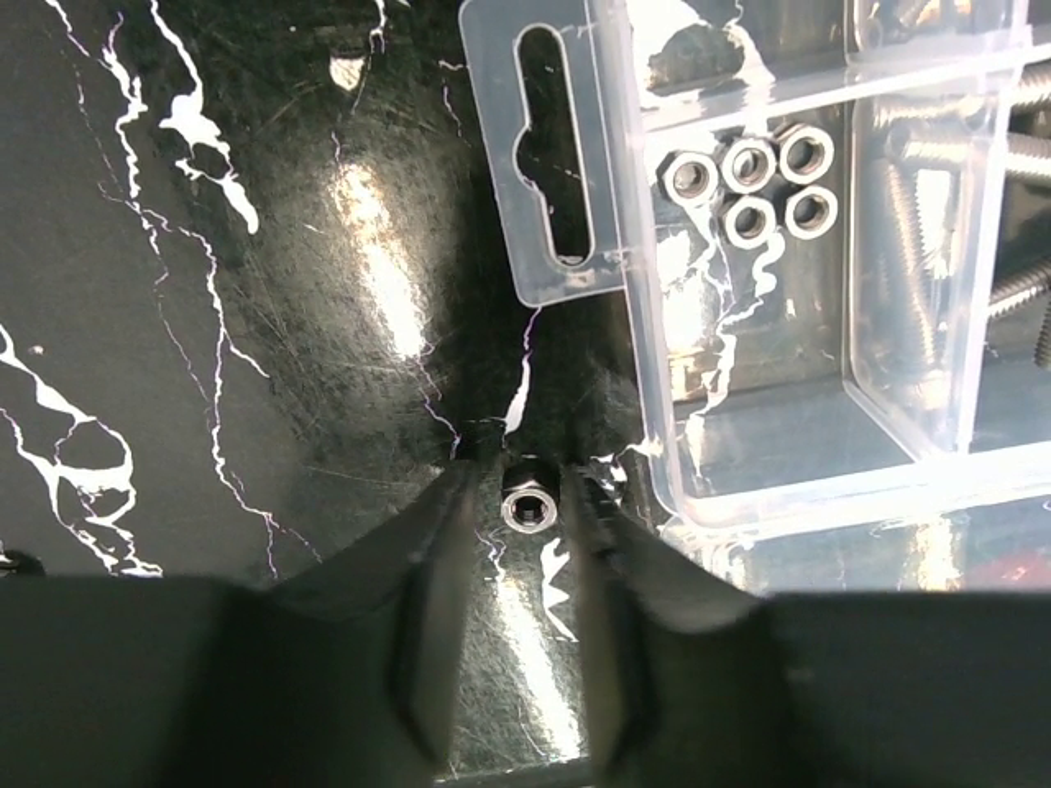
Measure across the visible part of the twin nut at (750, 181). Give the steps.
Actual size ~ 2.1 cm
Opposite edges: (743, 136), (761, 245)
Size in the image = sqrt((761 - 743)**2 + (245 - 136)**2) = 110 px
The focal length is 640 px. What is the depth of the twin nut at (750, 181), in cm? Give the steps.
Depth = focal length * actual size / size in the image = 640 * 2.1 / 110 = 12.2 cm
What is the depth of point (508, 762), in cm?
19.7
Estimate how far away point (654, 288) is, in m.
0.13
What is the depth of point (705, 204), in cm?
12.4
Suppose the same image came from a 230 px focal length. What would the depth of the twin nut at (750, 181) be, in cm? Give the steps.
Depth = focal length * actual size / size in the image = 230 * 2.1 / 110 = 4.4 cm
